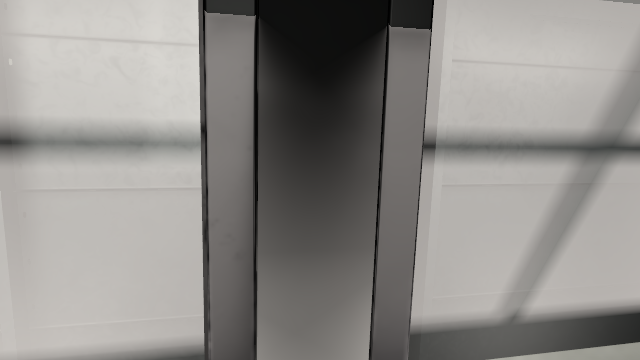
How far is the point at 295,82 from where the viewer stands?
41.5cm

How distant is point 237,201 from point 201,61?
142mm

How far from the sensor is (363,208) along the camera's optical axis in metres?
0.454

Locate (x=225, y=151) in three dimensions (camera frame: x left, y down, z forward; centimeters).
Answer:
(9.2, -2.8, 41.2)

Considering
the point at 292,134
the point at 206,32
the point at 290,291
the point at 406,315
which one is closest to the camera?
the point at 206,32

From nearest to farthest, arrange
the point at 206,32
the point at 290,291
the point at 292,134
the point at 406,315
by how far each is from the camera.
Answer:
the point at 206,32, the point at 292,134, the point at 290,291, the point at 406,315

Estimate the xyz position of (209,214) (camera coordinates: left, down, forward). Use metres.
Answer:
(0.110, 0.034, 0.420)

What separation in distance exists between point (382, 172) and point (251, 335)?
0.734 ft

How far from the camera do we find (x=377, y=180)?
45.2 cm

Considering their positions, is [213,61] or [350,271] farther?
[350,271]

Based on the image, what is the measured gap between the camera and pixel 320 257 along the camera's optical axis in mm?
453

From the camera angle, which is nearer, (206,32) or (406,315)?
(206,32)

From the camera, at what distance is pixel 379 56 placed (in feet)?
1.408

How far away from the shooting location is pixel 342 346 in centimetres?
47.8

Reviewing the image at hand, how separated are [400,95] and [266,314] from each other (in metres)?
0.272

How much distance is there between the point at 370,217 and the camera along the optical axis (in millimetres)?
458

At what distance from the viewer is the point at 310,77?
41.8cm

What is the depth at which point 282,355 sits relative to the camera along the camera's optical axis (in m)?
0.464

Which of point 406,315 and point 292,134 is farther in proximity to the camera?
point 406,315

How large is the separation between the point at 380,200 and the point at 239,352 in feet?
0.729

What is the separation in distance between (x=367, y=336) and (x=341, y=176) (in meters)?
0.190

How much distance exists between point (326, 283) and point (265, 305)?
6.9cm

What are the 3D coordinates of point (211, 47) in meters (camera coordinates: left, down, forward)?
(0.101, -0.123, 0.393)
